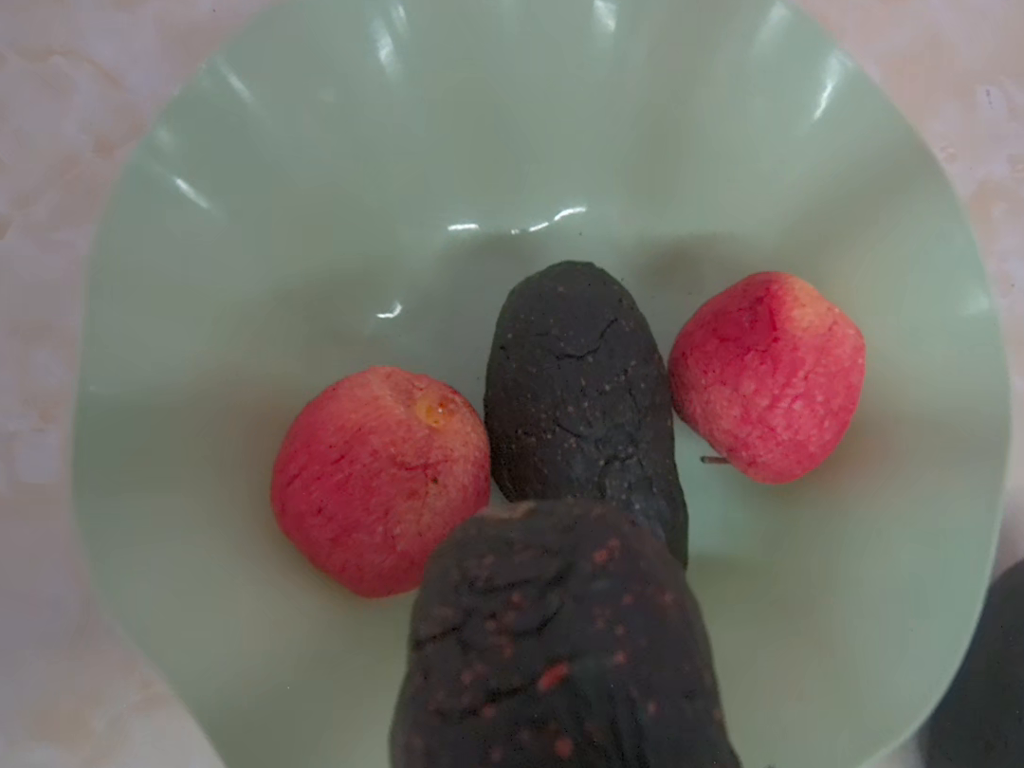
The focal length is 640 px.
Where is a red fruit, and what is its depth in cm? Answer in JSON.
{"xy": [380, 481], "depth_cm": 14.8}
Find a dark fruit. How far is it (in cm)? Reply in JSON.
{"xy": [560, 670], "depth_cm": 7.4}
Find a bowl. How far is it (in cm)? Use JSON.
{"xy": [304, 187], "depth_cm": 17.4}
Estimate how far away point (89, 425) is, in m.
0.137
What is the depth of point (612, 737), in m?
0.073
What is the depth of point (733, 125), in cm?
19.0
